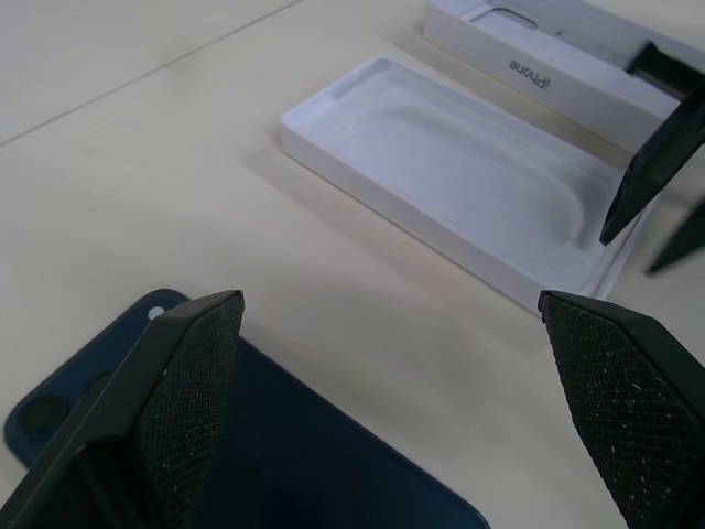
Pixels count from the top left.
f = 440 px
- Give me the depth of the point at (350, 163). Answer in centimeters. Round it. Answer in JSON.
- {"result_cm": 21}
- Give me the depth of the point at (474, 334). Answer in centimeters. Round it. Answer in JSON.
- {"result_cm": 18}
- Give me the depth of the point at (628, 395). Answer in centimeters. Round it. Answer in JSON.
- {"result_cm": 7}
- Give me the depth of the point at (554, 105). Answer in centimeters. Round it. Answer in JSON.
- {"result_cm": 27}
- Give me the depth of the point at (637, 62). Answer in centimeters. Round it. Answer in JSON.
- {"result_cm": 21}
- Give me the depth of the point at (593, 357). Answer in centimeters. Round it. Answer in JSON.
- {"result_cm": 8}
